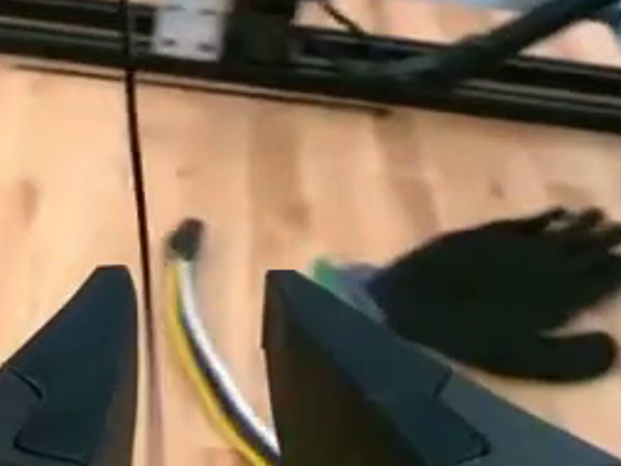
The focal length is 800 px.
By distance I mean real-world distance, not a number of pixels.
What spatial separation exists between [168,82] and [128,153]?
0.093 metres

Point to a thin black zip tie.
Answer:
[133, 143]

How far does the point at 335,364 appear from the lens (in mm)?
84

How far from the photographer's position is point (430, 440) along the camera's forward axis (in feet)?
0.223

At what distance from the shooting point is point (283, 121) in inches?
24.29

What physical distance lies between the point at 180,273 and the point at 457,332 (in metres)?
0.168

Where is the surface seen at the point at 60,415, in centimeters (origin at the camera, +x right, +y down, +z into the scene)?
(-2.0, 1.5, 6.3)

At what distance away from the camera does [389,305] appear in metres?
0.497

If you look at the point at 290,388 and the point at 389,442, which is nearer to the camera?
the point at 389,442

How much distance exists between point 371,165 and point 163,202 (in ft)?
0.538

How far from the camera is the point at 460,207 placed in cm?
59.6

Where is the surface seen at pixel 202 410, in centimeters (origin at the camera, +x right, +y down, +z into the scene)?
(-5.9, 9.5, 43.1)

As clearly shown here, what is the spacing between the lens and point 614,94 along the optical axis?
73.0 centimetres

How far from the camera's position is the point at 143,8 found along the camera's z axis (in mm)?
655

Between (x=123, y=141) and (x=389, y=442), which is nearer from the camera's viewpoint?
(x=389, y=442)

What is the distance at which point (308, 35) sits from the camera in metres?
0.665

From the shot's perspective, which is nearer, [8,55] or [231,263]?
[231,263]
